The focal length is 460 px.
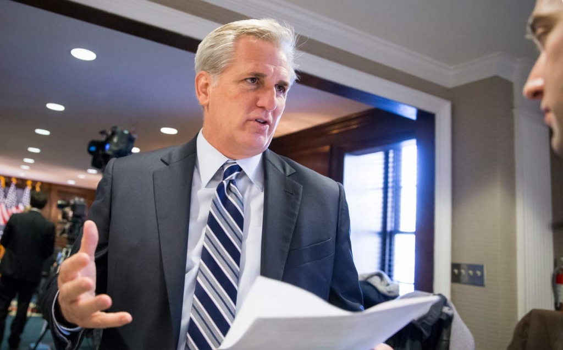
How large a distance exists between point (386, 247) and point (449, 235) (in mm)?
1302

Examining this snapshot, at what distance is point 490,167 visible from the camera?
303 cm

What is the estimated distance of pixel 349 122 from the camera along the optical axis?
457 centimetres

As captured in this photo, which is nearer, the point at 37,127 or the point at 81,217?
the point at 81,217

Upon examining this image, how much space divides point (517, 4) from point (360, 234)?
2.63 m

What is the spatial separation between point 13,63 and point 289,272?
151 inches

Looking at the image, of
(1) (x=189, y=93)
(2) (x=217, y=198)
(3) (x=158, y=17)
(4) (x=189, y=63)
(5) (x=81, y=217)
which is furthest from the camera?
(5) (x=81, y=217)

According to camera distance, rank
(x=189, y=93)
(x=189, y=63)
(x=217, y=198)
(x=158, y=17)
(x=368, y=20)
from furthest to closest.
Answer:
1. (x=189, y=93)
2. (x=189, y=63)
3. (x=368, y=20)
4. (x=158, y=17)
5. (x=217, y=198)

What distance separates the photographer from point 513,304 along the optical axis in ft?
9.66

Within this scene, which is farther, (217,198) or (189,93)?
(189,93)

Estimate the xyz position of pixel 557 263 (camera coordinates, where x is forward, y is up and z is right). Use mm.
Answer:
(3188, -617, 1932)

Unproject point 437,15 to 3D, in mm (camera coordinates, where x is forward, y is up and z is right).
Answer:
(2629, 918, 902)

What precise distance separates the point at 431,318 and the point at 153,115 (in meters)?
4.07

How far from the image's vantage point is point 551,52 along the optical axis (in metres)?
0.46

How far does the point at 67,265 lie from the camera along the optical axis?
684 mm

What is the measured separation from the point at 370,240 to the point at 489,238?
5.47ft

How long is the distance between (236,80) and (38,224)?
3.98 metres

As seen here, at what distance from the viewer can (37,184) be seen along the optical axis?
12.8m

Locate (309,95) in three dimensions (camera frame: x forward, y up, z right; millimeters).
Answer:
(4078, 711, 248)

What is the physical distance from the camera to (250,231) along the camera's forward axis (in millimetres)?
1074

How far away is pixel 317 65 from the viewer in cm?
268

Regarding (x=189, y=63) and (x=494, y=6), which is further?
(x=189, y=63)

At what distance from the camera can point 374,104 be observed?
3148 millimetres
